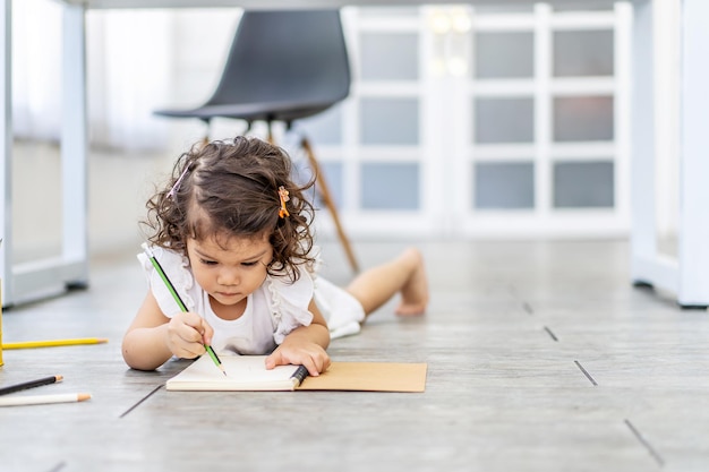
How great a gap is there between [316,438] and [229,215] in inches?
14.9

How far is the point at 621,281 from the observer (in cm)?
246

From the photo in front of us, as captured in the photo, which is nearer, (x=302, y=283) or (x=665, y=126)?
(x=302, y=283)

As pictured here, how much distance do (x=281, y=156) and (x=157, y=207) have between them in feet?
0.61

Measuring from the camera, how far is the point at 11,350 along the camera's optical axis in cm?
145

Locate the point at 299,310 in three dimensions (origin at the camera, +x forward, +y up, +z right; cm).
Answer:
(134, -11, -8)

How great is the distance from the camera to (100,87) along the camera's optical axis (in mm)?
3512

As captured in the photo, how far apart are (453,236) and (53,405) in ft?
11.9

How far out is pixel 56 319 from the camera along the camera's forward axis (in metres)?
1.80

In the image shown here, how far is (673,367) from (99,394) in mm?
752

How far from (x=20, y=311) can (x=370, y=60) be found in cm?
298

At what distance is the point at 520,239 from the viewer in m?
4.43

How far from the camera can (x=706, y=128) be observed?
6.03 feet

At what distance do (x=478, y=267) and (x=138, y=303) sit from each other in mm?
1259

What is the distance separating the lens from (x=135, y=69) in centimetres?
402

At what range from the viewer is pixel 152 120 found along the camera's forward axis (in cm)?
421

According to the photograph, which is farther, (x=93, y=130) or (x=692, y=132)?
(x=93, y=130)

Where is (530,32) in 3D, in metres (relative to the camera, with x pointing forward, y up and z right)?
(4.54, 0.99, 0.86)

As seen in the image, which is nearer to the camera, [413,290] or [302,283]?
[302,283]

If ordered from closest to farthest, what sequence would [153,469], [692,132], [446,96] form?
[153,469], [692,132], [446,96]

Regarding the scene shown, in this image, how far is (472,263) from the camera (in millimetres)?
3131

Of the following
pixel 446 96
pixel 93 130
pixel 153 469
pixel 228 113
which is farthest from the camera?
pixel 446 96

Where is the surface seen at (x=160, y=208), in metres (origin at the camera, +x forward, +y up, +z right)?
(1.28, 0.04, -0.27)
